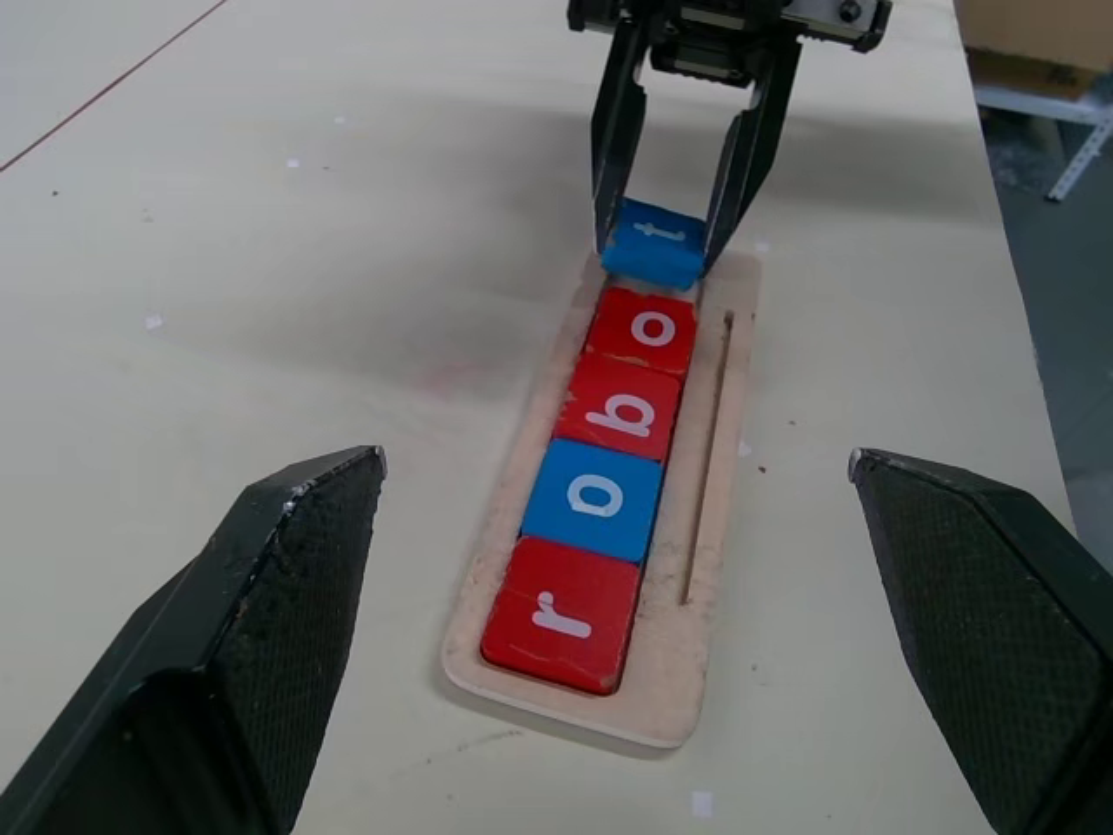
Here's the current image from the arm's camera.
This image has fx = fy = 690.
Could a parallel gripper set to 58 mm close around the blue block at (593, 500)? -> Yes.
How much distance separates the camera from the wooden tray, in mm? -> Roughly 139 mm.
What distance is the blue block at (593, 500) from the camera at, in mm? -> Roughly 163 mm.
